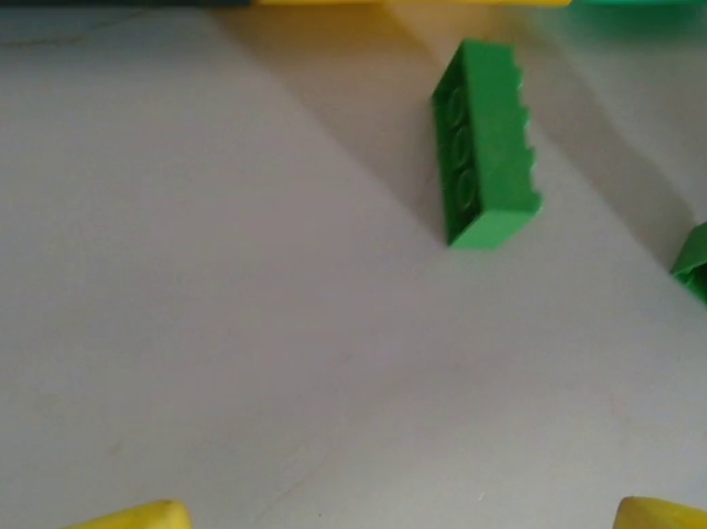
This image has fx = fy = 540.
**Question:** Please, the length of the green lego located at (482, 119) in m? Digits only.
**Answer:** 0.069

